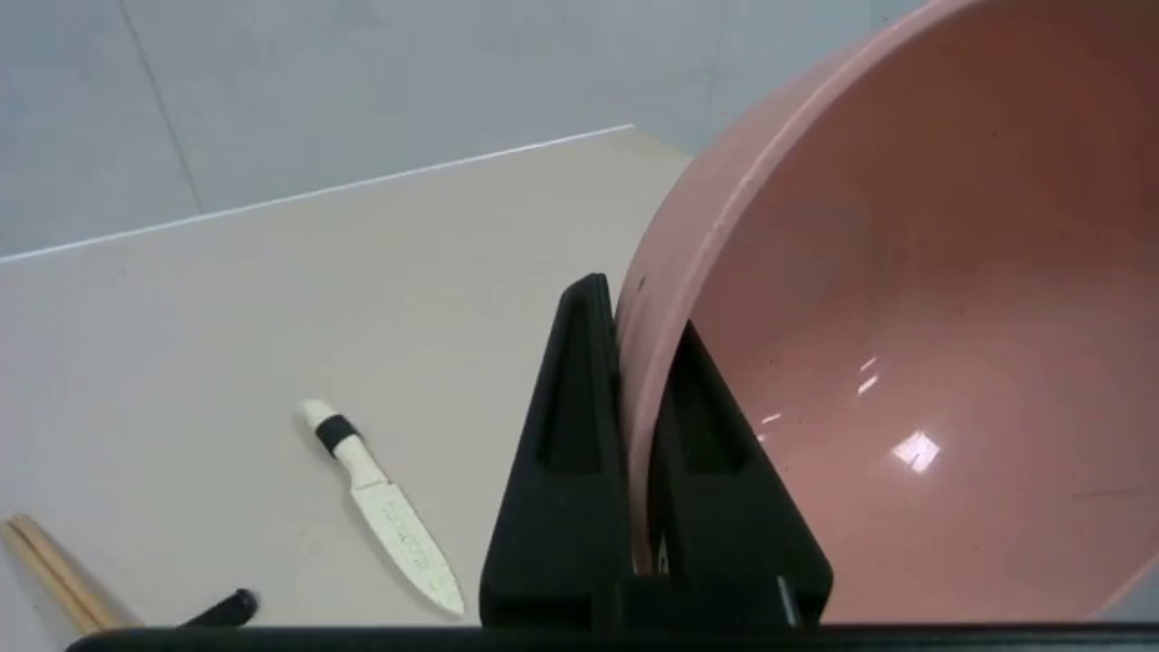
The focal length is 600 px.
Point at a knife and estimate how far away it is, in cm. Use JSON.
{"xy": [393, 531], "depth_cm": 37.5}
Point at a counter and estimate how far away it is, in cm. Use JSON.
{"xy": [216, 310], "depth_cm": 58.2}
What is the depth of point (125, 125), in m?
0.609
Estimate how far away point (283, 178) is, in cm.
72.4
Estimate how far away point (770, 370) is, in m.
0.152
